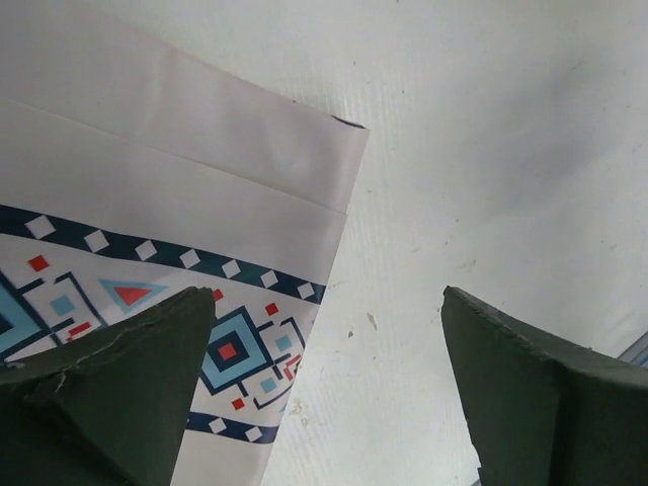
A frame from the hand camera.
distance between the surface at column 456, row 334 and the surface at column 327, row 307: 4 in
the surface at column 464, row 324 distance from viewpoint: 5 in
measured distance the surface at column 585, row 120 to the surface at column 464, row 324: 11 in
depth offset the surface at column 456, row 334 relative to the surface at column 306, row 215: -2 in
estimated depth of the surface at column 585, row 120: 12 in
